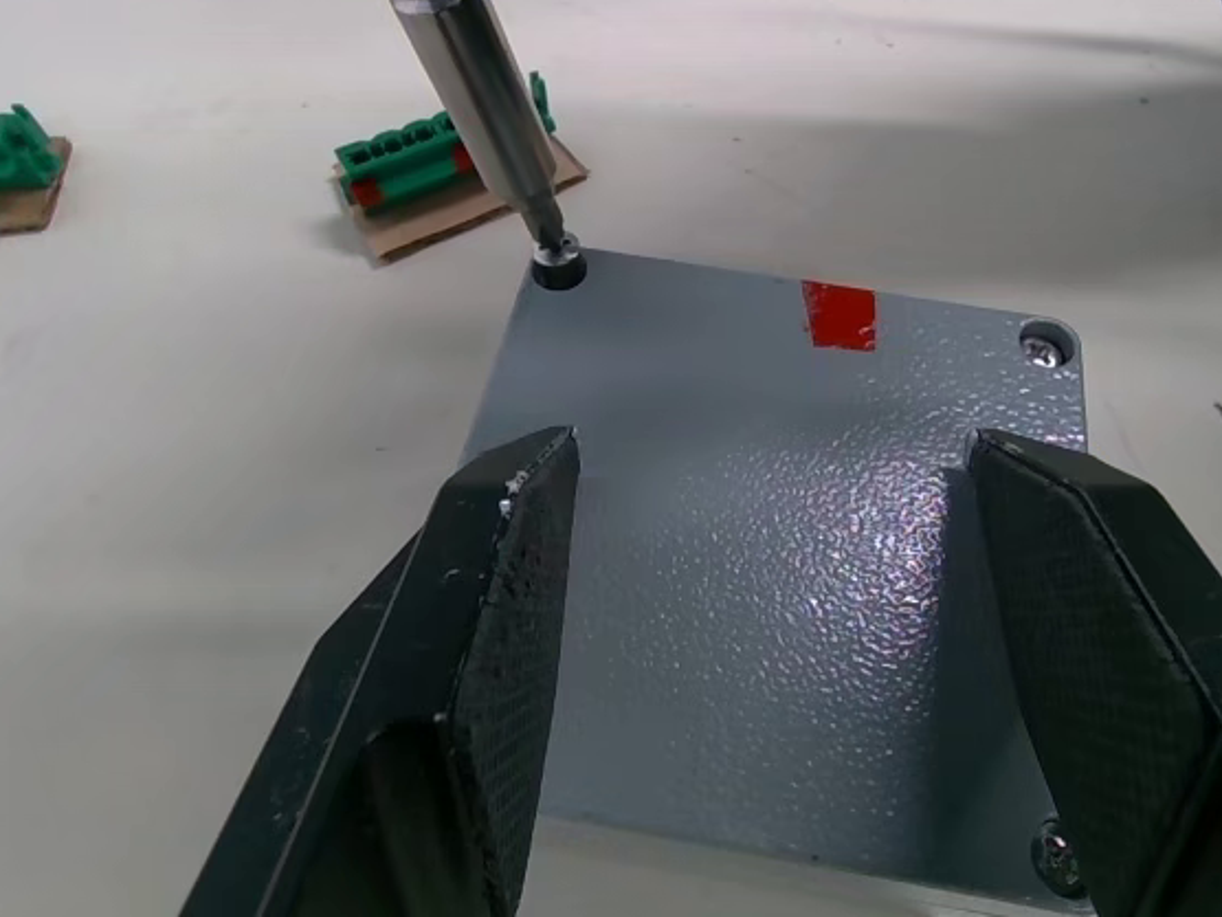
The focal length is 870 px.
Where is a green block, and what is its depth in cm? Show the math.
Location: (25, 163)
Edges: (25, 108), (25, 188)
Span in the image = 188 − 108 = 80 px
Physical span ≈ 1.8 cm
Distance = focal length × physical span ÷ span in the image = 870 × 1.8 ÷ 80 = 19.6 cm
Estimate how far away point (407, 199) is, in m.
0.198
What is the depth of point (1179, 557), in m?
0.066
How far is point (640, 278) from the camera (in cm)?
11.7
